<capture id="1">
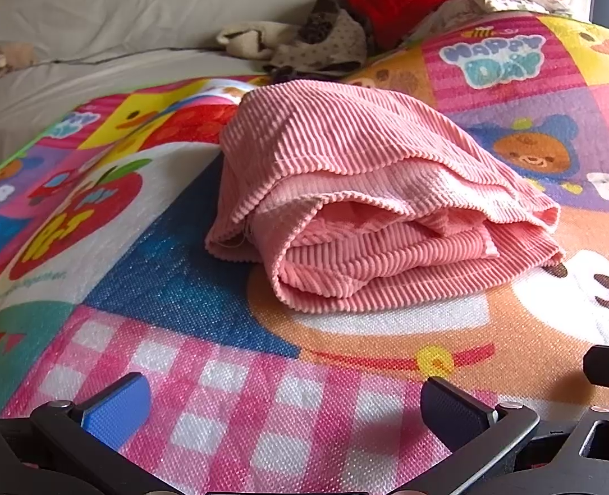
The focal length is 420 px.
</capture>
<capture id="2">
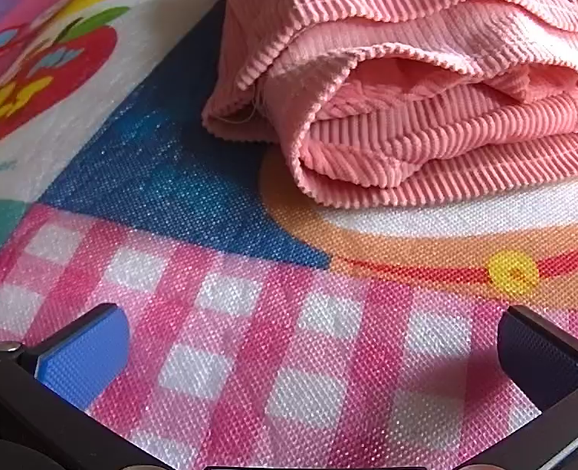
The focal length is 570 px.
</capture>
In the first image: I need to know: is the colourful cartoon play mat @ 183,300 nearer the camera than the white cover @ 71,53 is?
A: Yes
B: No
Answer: A
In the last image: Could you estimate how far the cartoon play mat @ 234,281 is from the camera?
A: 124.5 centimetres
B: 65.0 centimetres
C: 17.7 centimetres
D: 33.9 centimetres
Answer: C
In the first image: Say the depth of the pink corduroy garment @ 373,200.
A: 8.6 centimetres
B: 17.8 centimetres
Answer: B
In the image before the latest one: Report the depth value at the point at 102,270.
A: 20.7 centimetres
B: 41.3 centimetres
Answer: A
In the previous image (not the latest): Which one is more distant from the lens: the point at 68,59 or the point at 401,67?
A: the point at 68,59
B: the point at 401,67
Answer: A
